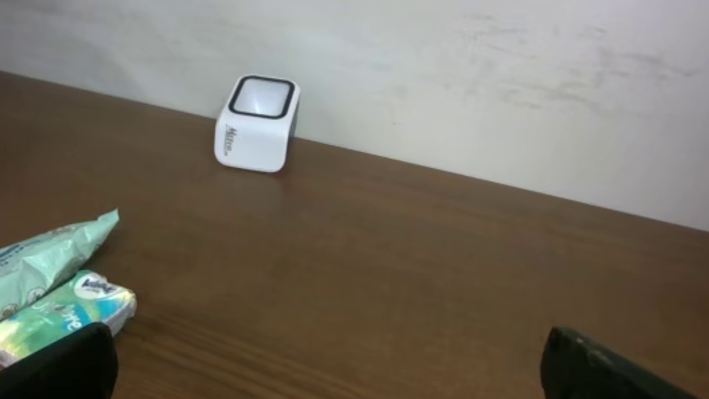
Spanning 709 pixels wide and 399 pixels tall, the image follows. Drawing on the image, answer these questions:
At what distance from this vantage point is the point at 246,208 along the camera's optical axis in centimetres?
46.6

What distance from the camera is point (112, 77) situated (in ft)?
2.26

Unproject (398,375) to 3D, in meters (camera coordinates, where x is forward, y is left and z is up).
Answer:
(0.311, -0.031, -0.123)

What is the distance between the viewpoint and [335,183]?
0.55 meters

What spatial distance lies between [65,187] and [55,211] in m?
0.05

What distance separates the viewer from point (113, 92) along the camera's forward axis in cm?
70.3

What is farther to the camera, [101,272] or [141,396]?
[101,272]

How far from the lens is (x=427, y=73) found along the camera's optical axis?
57.8 cm

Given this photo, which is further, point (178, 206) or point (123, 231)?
point (178, 206)

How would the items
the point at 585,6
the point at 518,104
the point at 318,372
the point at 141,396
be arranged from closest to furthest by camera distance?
the point at 141,396 → the point at 318,372 → the point at 585,6 → the point at 518,104

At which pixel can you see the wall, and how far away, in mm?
[507,28], 533 mm

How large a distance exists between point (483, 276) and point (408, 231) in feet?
0.29

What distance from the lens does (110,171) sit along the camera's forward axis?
0.49 meters

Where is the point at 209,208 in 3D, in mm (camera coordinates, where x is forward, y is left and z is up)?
(455, 154, -10)

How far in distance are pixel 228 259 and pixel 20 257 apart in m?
0.15

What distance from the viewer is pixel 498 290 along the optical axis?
1.355 feet

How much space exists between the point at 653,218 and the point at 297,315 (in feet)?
1.69

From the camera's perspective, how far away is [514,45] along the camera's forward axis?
54.0cm
